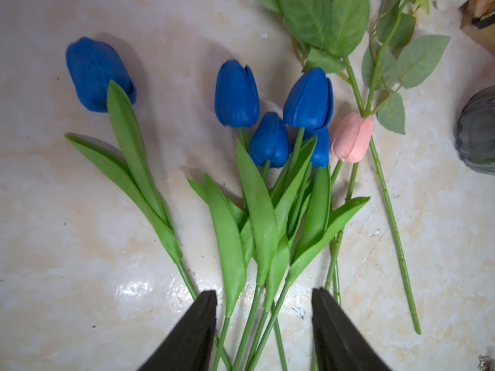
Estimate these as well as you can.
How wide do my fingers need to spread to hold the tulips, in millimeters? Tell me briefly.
Side to side, the width of the tulips is about 31 mm.

